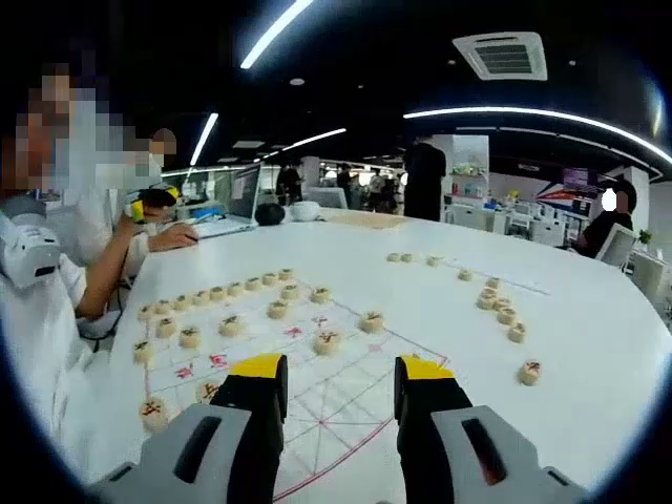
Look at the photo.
[request] Which lies at a shorter distance from the camera: the paper chessboard @ (386, 342) or pixel (326, 312)? Format: JSON
[reply] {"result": "paper chessboard @ (386, 342)"}
[request] Which lies at a shorter distance from the camera: pixel (502, 280) or pixel (237, 238)? Format: JSON
[reply] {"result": "pixel (502, 280)"}
[request] Which lies at a shorter distance from the camera: pixel (193, 233) or pixel (414, 122)? Format: JSON
[reply] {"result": "pixel (193, 233)"}
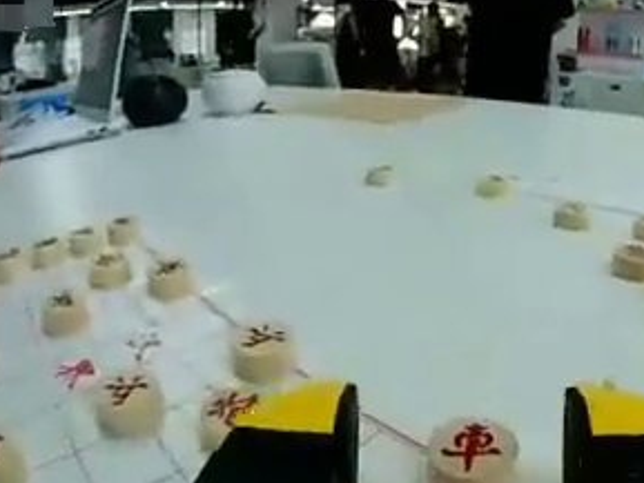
[request] Which lies at a shorter distance from the camera: pixel (453, 248) or pixel (137, 388)? Format: JSON
[reply] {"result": "pixel (137, 388)"}
[request] Which lies at a shorter distance from the camera: pixel (482, 303) or pixel (310, 366)? Format: JSON
[reply] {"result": "pixel (310, 366)"}
[request] Which lies at a shorter distance from the camera: pixel (364, 52) or pixel (335, 355)? Format: JSON
[reply] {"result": "pixel (335, 355)"}
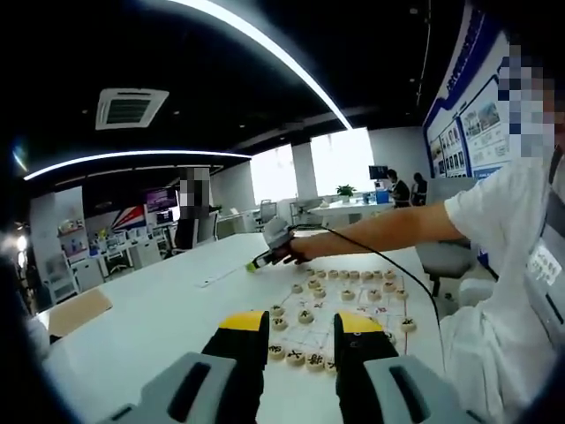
[request] Which lies at a shorter distance from the camera: pixel (272, 68) or the chessboard @ (364, 309)? Format: JSON
[reply] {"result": "chessboard @ (364, 309)"}
[request] Which lies at a shorter distance from the camera: pixel (325, 170) or pixel (285, 307)? Format: JSON
[reply] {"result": "pixel (285, 307)"}
[request] Which lies at a shorter distance from the camera: pixel (337, 241) or pixel (265, 203)? Format: JSON
[reply] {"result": "pixel (337, 241)"}
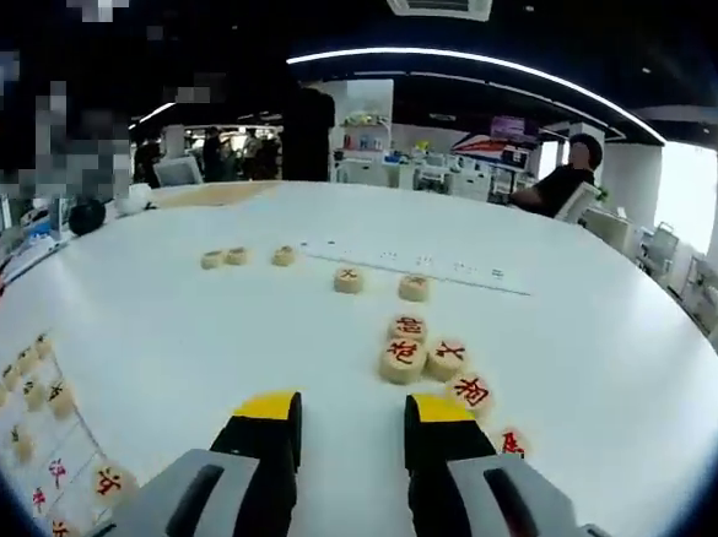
[request] Which lies at a shorter distance from the camera: pixel (181, 440) or the white worktop @ (201, 335)? Format: JSON
[reply] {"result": "pixel (181, 440)"}
[request] Which lies at a shorter distance from the camera: pixel (214, 304) or pixel (556, 394)? Format: JSON
[reply] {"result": "pixel (556, 394)"}
[request] Which lies at a shorter distance from the camera: pixel (478, 357) or pixel (443, 123)? Format: JSON
[reply] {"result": "pixel (478, 357)"}
